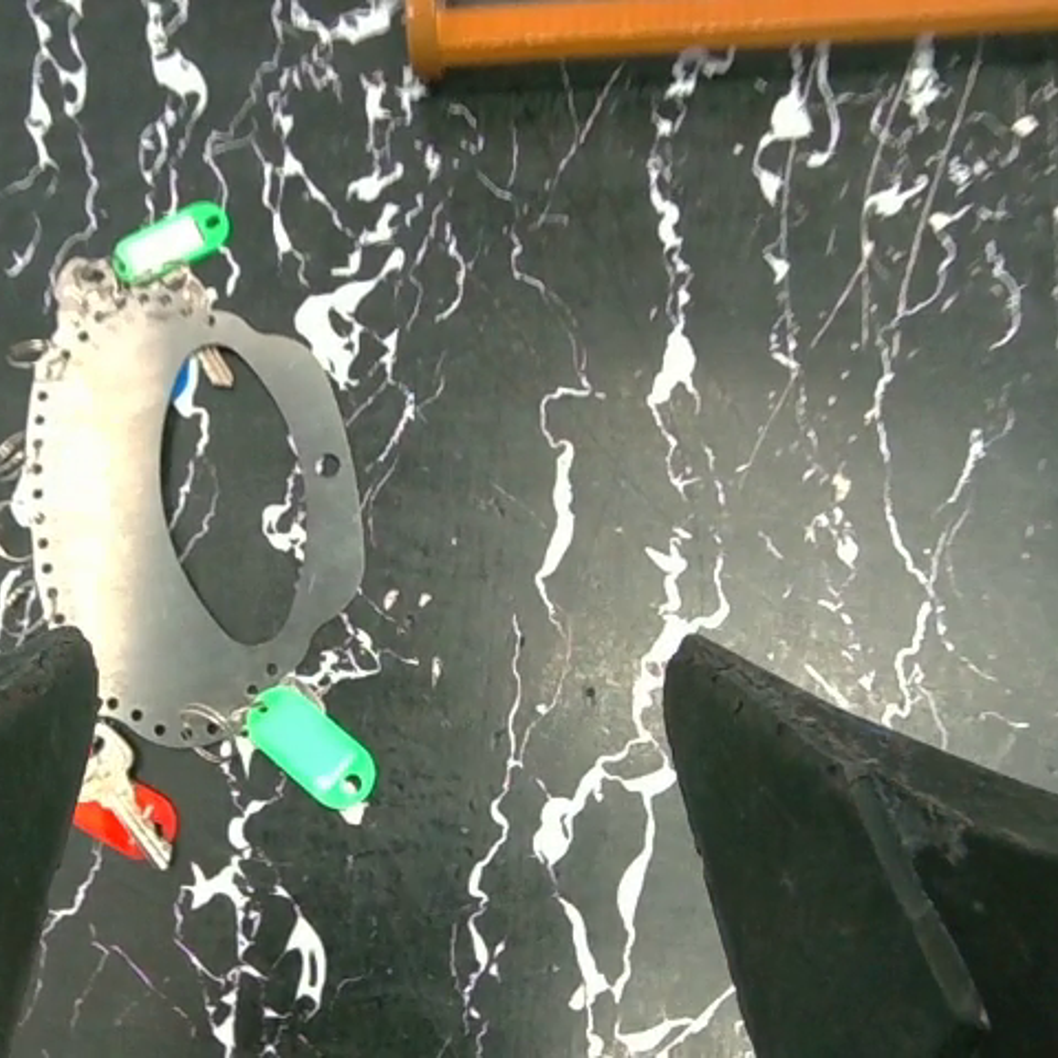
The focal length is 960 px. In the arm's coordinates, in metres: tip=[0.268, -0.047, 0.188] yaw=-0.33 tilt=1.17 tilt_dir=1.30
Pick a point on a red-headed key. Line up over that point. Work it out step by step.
Red-headed key: pixel (120, 821)
Where the gripper would land: (452, 743)
Error right in the image ≈ -0.110 m
Error up in the image ≈ -0.024 m
Image right, in the arm's axes = (cos(yaw), sin(yaw)) = (cos(-0.33), sin(-0.33)) = (0.946, -0.324)
Image up, in the arm's axes = (-sin(yaw), cos(yaw)) = (0.324, 0.946)
Move = error right × image right + error up × image up = -0.110 × (0.946, -0.324) + (-0.024) × (0.324, 0.946) = (-0.112, 0.013) m
Target = tip + move = (0.268, -0.047) + (-0.112, 0.013) = (0.156, -0.034) m
Distance to move = √((-0.112)² + 0.013²) = 0.113 m
Already lined up (within 0.02 m)? 0.113 ≥ 0.02, so no
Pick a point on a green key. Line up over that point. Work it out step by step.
Green key: pixel (170, 239)
Where the gripper would land: (452, 743)
Error right in the image ≈ -0.105 m
Error up in the image ≈ 0.193 m
Image right, in the arm's axes = (cos(yaw), sin(yaw)) = (cos(-0.33), sin(-0.33)) = (0.946, -0.324)
Image up, in the arm's axes = (-sin(yaw), cos(yaw)) = (0.324, 0.946)
Move = error right × image right + error up × image up = -0.105 × (0.946, -0.324) + 0.193 × (0.324, 0.946) = (-0.037, 0.217) m
Target = tip + move = (0.268, -0.047) + (-0.037, 0.217) = (0.231, 0.170) m
Distance to move = √((-0.037)² + 0.217²) = 0.220 m
Already lined up (within 0.02 m)? 0.220 ≥ 0.02, so no
